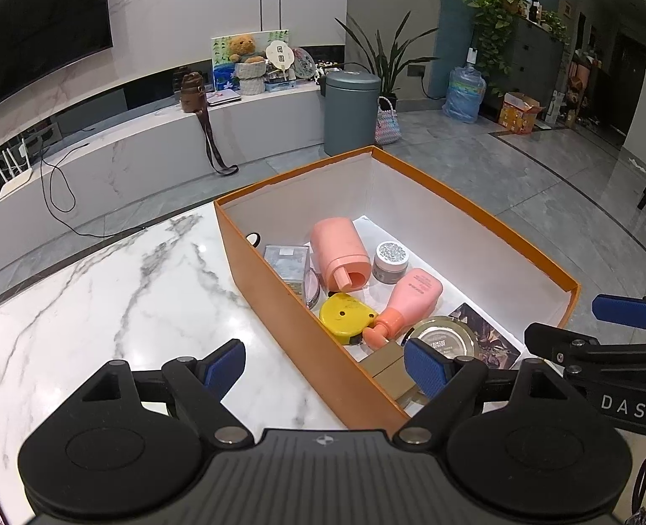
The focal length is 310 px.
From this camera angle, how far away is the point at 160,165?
1.152 metres

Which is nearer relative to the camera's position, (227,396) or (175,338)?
(227,396)

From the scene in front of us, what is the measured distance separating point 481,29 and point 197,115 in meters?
2.115

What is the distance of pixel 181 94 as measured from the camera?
1.074 m

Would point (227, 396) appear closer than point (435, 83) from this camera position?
Yes

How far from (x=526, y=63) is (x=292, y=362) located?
281.1cm

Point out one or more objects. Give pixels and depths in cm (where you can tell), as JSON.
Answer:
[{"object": "yellow tape measure", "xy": [346, 314], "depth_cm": 30.5}, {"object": "tabletop", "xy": [125, 291], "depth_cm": 34.7}, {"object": "orange box", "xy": [280, 308]}, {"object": "small glitter-topped jar", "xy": [391, 262], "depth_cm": 34.1}, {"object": "peach lidded cup", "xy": [341, 259], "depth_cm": 31.4}, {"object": "pink pump bottle", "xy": [407, 302], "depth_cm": 29.4}]

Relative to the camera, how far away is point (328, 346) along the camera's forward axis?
0.187m

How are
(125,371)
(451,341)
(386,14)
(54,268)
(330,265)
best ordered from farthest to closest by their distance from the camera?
(386,14), (54,268), (330,265), (451,341), (125,371)

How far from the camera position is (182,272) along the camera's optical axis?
0.373 meters

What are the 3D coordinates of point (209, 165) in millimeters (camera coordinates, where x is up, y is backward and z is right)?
(431, -1281, -501)

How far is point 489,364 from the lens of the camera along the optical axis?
0.845 feet

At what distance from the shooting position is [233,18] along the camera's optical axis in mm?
1080

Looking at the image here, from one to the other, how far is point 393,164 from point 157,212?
1.083 m

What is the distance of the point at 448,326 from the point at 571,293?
0.414 feet

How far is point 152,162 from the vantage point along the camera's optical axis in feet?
3.687

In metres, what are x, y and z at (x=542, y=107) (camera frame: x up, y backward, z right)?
(1.411, -2.055, 1.971)

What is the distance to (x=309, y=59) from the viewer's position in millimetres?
1374
